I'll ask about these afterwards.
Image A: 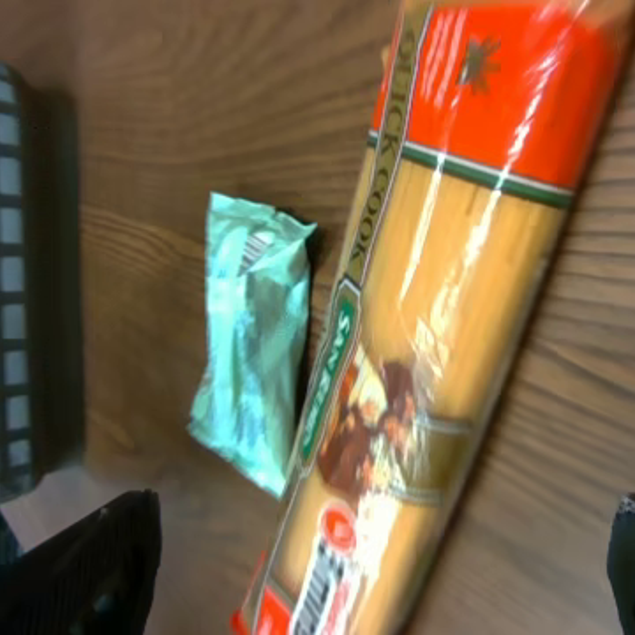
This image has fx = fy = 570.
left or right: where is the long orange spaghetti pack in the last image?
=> right
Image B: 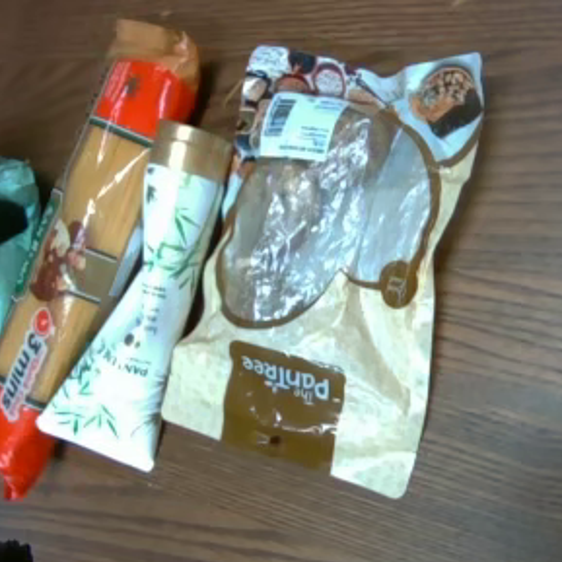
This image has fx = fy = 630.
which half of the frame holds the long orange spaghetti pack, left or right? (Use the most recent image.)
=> left
